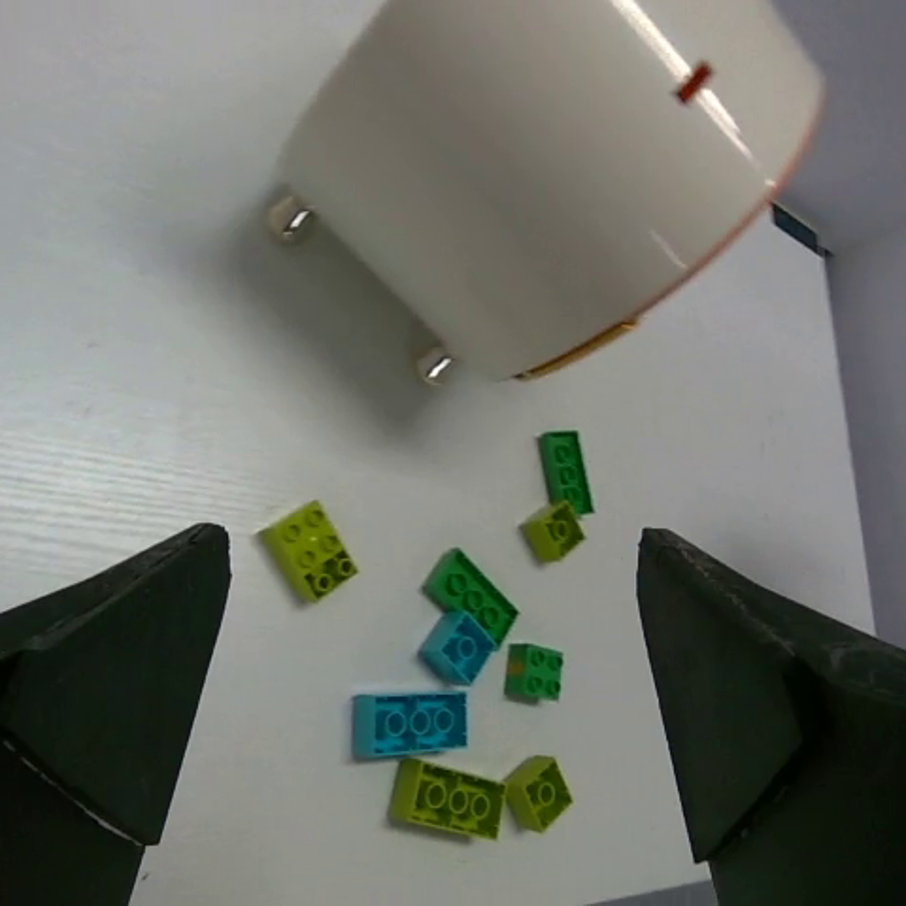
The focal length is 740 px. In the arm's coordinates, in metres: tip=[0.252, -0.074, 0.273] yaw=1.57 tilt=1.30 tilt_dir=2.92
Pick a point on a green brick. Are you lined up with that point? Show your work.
Green brick: pixel (304, 542)
Where the gripper would land if lowered vertically: (99, 642)
Gap right in the picture ≈ 0.090 m
Gap up in the picture ≈ 0.057 m
Picture right, in the arm's axes = (cos(yaw), sin(yaw)) = (cos(1.57), sin(1.57)) = (0.001, 1.000)
Picture up, in the arm's axes = (-sin(yaw), cos(yaw)) = (-1.000, 0.001)
Move = gap right × picture right + gap up × picture up = 0.090 × (0.001, 1.000) + 0.057 × (-1.000, 0.001) = (-0.057, 0.090) m
Goal = tip + move = (0.252, -0.074) + (-0.057, 0.090) = (0.195, 0.016) m
Length of the move = √((-0.057)² + 0.090²) = 0.107 m
Lined up (within 0.02 m)? 0.107 ≥ 0.02, so no
